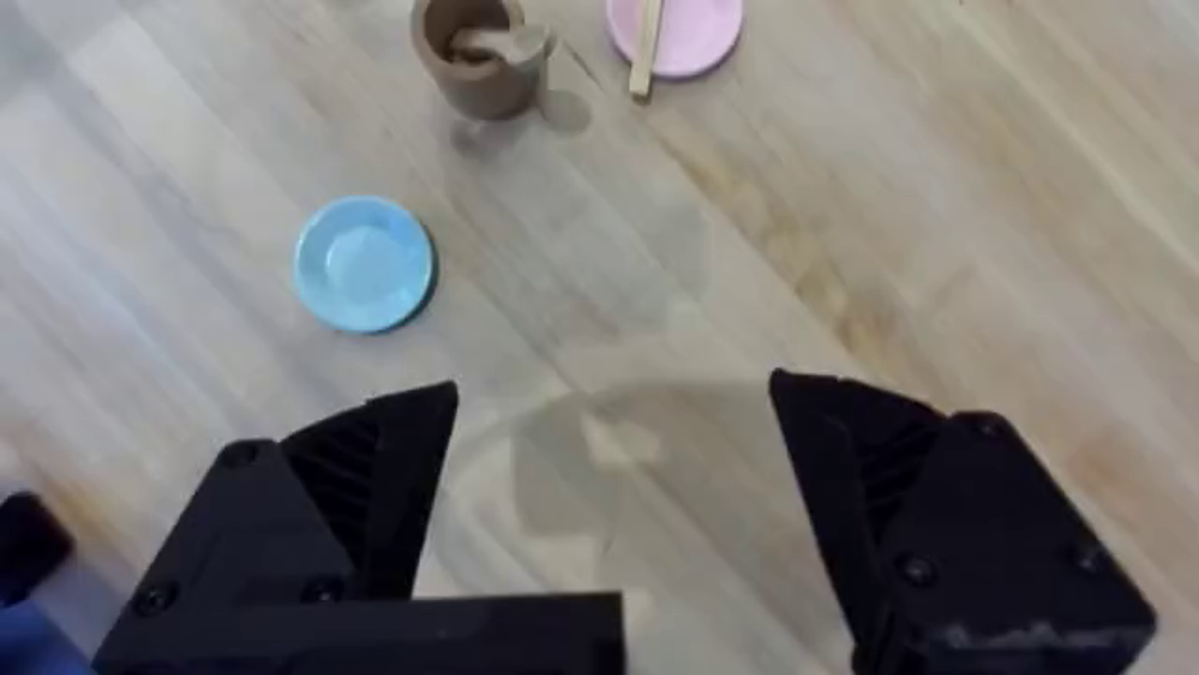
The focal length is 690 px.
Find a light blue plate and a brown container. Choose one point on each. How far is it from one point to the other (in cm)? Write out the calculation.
Light blue plate: pixel (364, 265), depth ~ 39.7 cm
Brown container: pixel (489, 90), depth ~ 36.2 cm
Offset in the image plane ~ 11.9 cm
Depth offset = 39.7 - 36.2 = 3.5 cm
Distance = sqrt(offset in the image plane**2 + depth offset**2) = sqrt(11.9**2 + 3.5**2) = 12.4 cm
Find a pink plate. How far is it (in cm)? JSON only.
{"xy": [705, 36], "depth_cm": 39.9}
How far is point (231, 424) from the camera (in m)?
0.397
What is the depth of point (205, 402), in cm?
39.7
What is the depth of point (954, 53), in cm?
40.4
